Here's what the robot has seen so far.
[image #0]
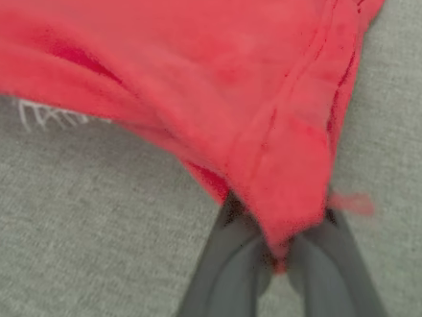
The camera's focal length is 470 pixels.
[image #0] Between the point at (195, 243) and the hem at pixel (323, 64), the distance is 81 millimetres.
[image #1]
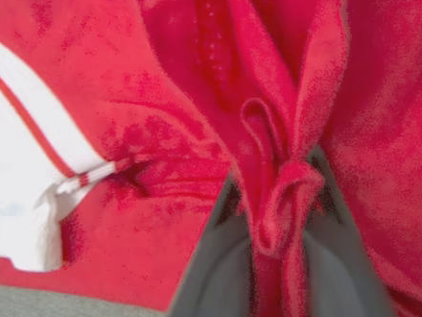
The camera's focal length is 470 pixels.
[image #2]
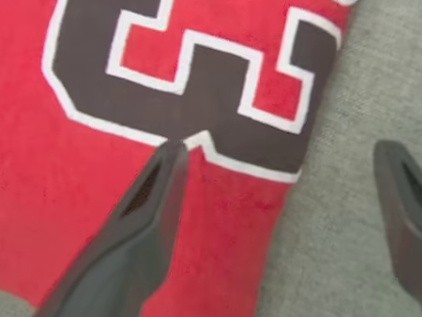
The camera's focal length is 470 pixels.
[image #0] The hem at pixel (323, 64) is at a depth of 175 millimetres.
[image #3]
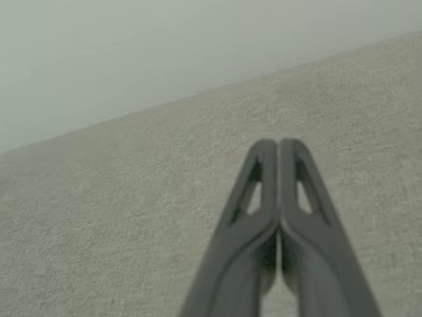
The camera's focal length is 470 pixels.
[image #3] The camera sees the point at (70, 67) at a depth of 737 millimetres.
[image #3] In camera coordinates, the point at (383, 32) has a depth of 611 millimetres.
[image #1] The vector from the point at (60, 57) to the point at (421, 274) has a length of 162 millimetres.
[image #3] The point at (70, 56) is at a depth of 727 millimetres.
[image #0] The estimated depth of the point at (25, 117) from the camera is 187 millimetres.
